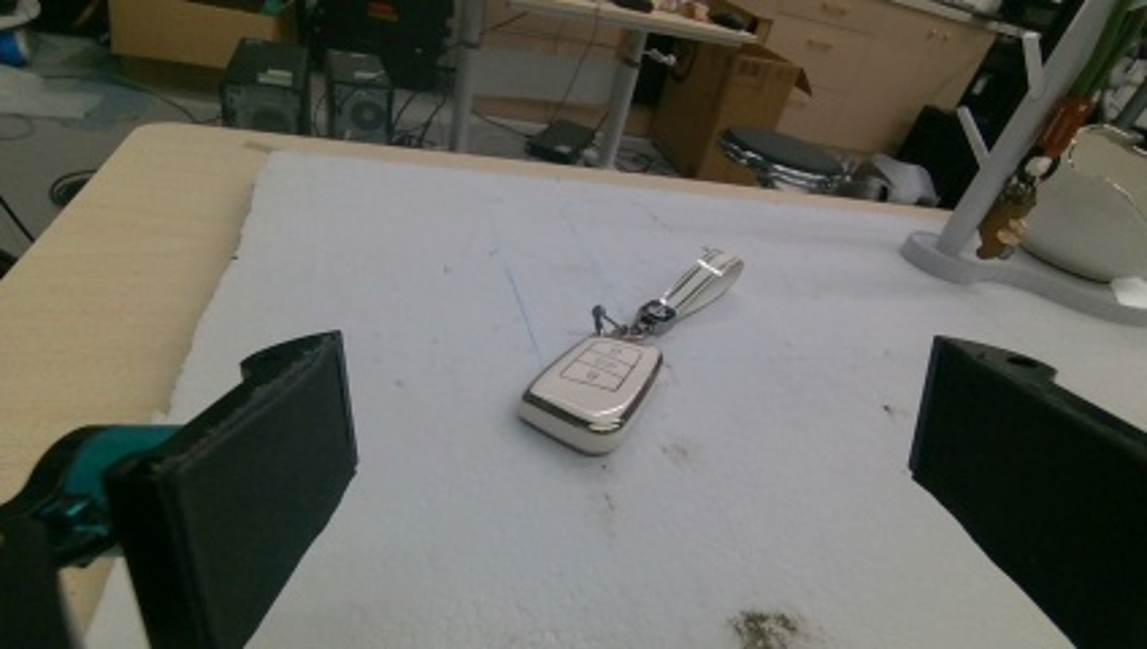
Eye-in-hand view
Q: Give the depth of the fob at pixel 582,398 relative to the camera.
A: 221 mm.
Q: how wide would u say the fob at pixel 582,398 is
A: 39 mm.
